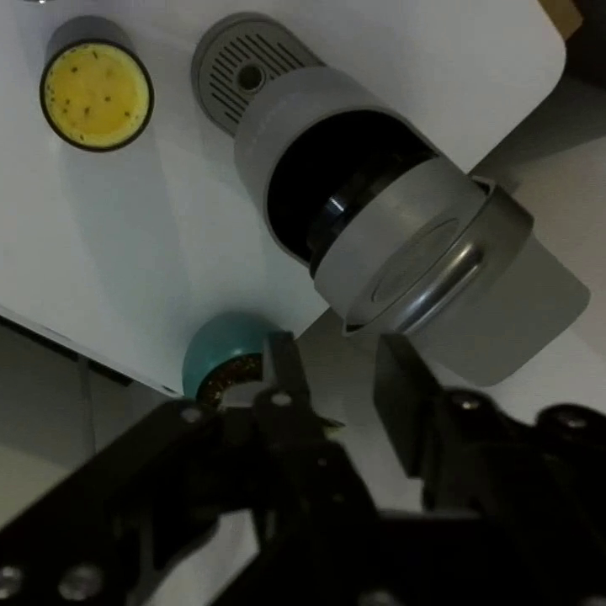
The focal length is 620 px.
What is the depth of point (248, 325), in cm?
74.1
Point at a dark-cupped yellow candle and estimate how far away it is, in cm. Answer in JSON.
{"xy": [95, 82], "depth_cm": 50.0}
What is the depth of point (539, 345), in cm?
51.6
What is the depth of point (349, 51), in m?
0.617
